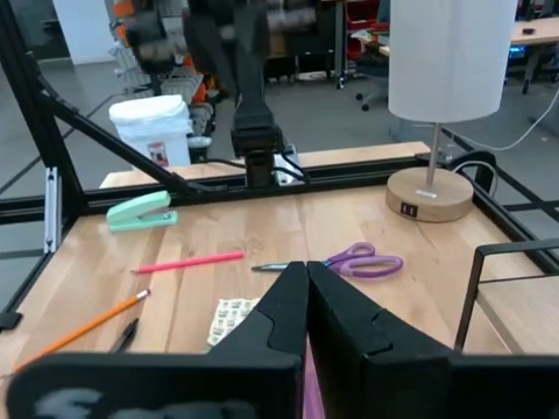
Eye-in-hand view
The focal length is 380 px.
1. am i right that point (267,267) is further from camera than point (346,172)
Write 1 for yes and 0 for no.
0
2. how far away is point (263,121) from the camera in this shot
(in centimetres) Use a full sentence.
Point (263,121) lies at roughly 63.9 centimetres from the camera.
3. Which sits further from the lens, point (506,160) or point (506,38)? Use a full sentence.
Looking at point (506,38) and point (506,160), the one further back is point (506,160).
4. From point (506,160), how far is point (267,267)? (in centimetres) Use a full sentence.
From point (506,160) to point (267,267) it is 249.9 centimetres.
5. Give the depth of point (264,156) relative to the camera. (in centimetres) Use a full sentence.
The estimated depth of point (264,156) from the camera is 68.7 centimetres.
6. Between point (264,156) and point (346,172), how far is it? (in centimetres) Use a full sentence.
Point (346,172) and point (264,156) sit about 17.2 centimetres from each other.
